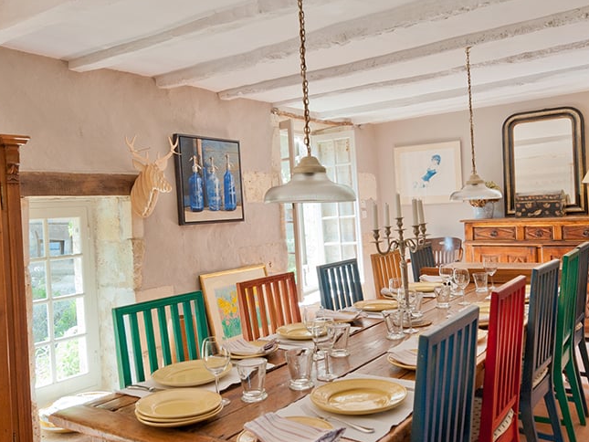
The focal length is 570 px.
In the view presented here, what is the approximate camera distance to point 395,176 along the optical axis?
635cm

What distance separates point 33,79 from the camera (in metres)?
3.34

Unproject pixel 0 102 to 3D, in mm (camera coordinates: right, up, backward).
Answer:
(-1622, 660, -3184)

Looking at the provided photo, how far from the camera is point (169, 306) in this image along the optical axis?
2634mm

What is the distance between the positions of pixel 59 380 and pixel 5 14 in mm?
2368

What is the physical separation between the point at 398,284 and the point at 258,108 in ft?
7.06

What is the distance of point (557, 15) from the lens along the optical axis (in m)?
3.03

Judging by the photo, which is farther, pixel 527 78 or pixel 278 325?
pixel 527 78

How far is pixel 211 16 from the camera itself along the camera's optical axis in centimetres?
285

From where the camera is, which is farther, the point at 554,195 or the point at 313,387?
the point at 554,195

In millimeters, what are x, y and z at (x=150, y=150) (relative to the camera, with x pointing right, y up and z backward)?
(-1001, 501, -4005)

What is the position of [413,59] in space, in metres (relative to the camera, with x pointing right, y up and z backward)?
(0.78, 1.06, -3.69)

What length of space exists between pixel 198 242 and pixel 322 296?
1230mm

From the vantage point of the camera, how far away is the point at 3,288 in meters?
2.59

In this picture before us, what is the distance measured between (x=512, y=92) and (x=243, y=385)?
3.99 m

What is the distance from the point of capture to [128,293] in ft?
12.6

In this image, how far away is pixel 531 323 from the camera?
2.44 metres

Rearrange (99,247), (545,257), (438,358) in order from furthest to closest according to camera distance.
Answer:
(545,257)
(99,247)
(438,358)

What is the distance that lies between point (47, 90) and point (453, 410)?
2.92 metres

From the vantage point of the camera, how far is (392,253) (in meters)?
4.09

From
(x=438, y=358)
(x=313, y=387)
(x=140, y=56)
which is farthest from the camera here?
(x=140, y=56)

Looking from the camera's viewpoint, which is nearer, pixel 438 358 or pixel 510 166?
pixel 438 358

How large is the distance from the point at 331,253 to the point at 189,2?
12.6 ft
